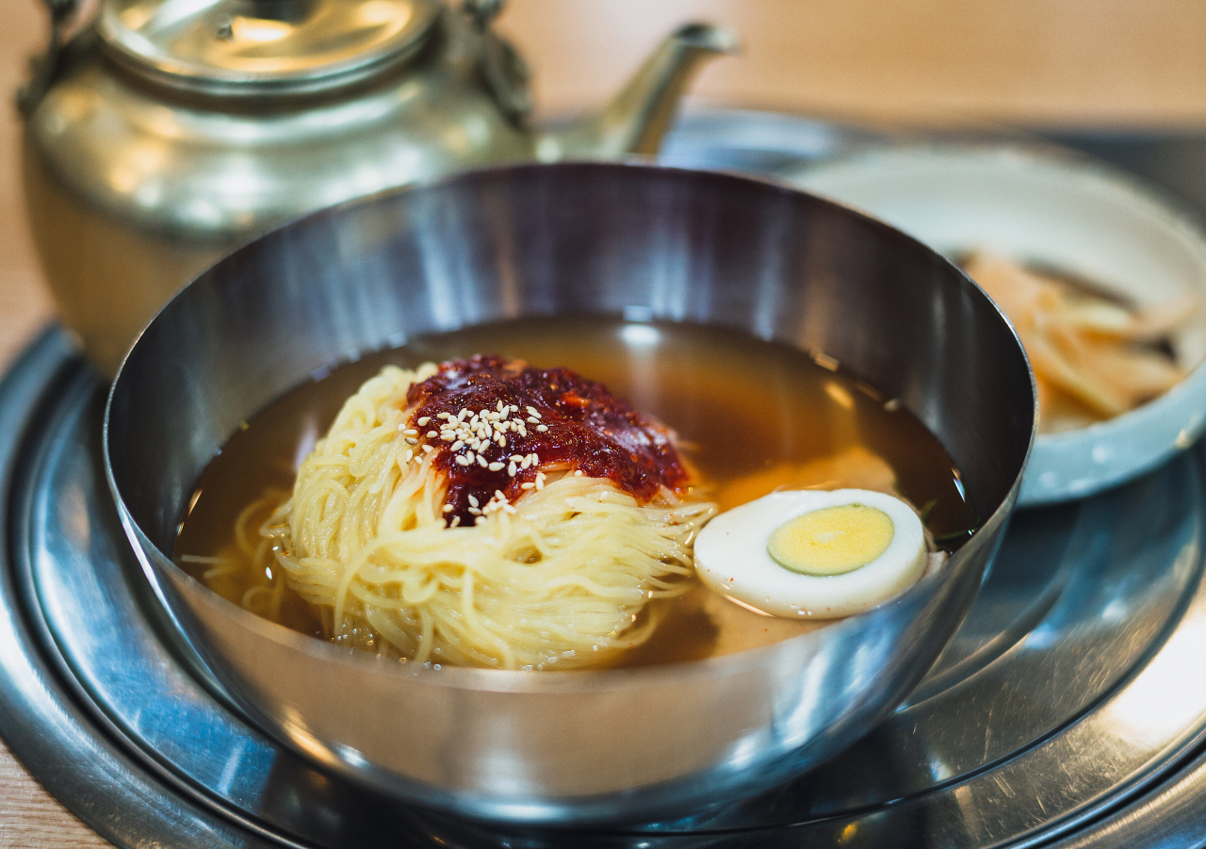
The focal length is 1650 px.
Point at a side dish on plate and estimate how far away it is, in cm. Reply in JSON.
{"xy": [1084, 340], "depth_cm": 43.0}
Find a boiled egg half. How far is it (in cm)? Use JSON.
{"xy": [813, 552], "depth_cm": 34.2}
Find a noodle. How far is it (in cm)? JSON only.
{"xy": [467, 570], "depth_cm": 32.9}
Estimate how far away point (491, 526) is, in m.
0.338
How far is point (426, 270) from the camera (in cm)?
41.1
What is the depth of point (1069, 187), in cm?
48.3
